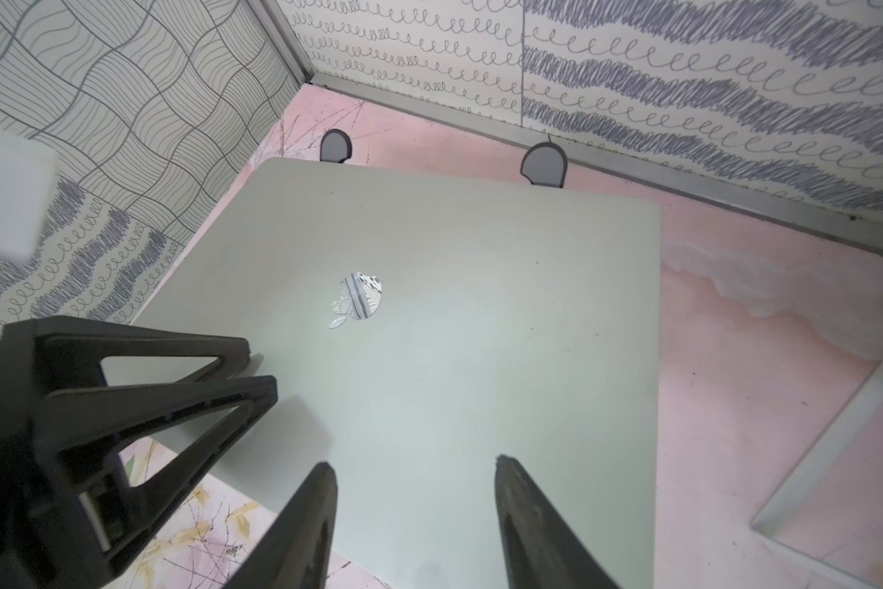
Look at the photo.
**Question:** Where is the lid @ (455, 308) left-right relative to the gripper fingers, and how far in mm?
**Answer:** Right 23mm.

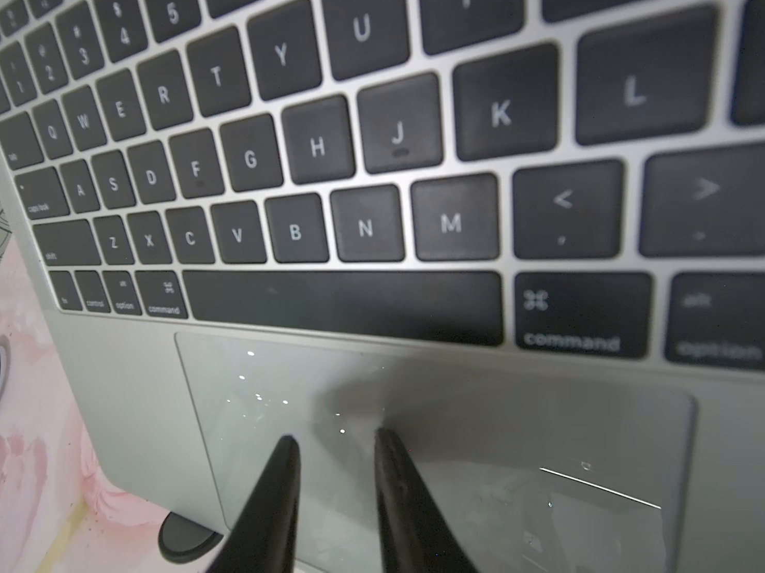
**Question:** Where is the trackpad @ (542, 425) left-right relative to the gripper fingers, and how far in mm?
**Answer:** Right 46mm.

